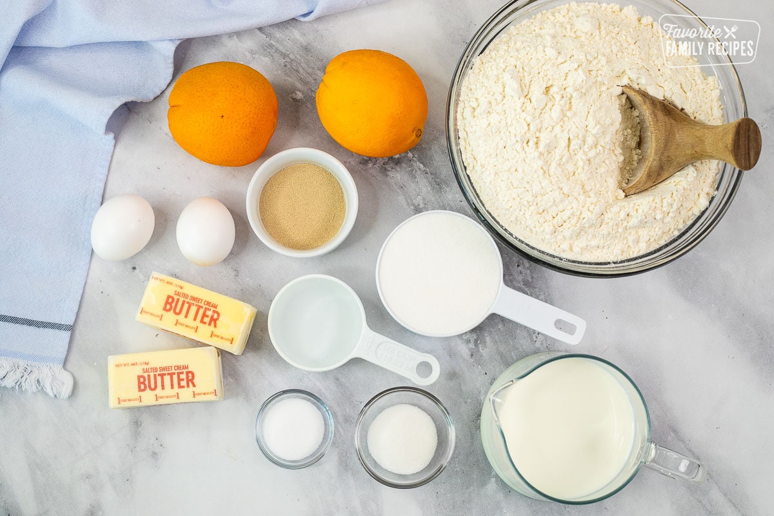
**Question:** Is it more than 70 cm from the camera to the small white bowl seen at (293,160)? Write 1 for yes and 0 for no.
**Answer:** 0

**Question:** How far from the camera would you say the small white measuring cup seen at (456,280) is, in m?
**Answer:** 0.500 m

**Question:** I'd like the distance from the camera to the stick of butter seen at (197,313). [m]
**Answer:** 0.500 m

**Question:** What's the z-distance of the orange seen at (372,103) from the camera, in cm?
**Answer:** 45.5 cm

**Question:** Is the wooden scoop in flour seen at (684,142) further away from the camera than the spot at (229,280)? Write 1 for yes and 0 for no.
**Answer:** 0

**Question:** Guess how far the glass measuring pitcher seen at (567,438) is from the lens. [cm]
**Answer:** 47.4 cm

